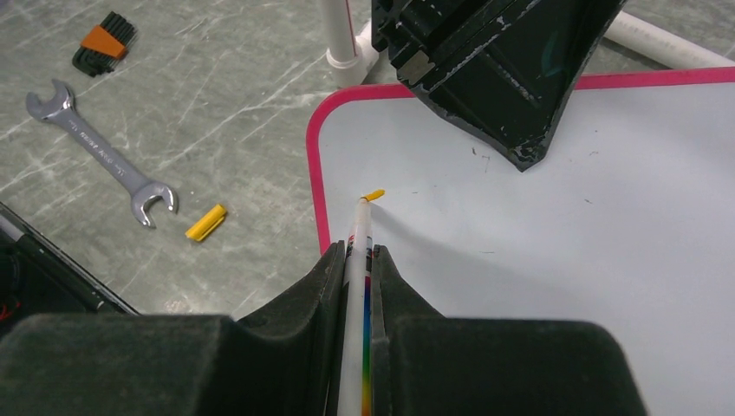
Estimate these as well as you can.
> distance camera the spot at x=299, y=25
(in millimeters)
416 millimetres
> Depth order question: does the spot at x=338, y=80 come after the marker seen at x=358, y=230 going away from the camera? Return a boolean.
true
> Which of the spot at x=317, y=145 and the spot at x=224, y=238 is at the front, depth-wise?
the spot at x=317, y=145
> the spot at x=245, y=223 vs the spot at x=188, y=47, which is further away
the spot at x=188, y=47
> How far from the camera would you say the spot at x=87, y=234 is in millimeters?
368 millimetres
